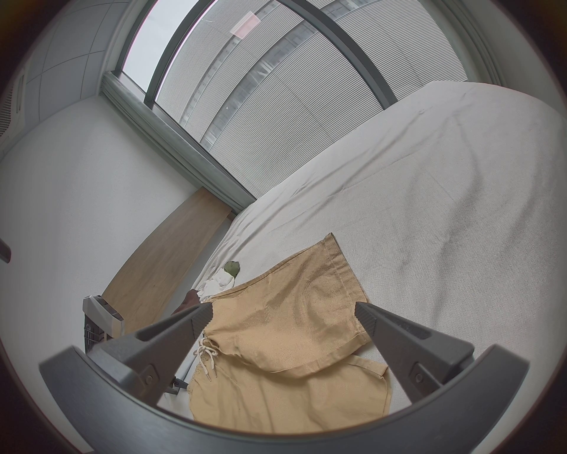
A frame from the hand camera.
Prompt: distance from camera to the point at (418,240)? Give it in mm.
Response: 179 millimeters

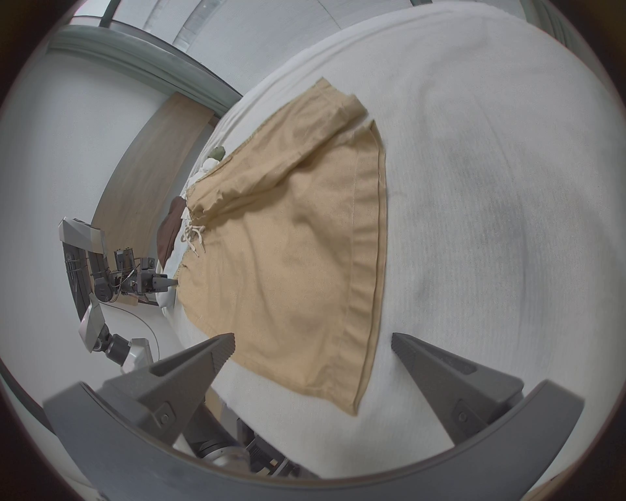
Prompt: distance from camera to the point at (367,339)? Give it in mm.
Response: 97 millimeters

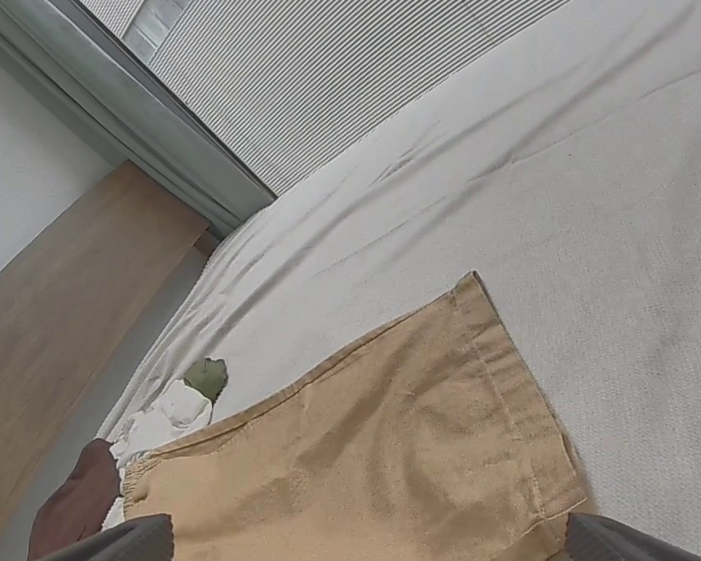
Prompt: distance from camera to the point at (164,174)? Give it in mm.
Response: 1403 millimeters

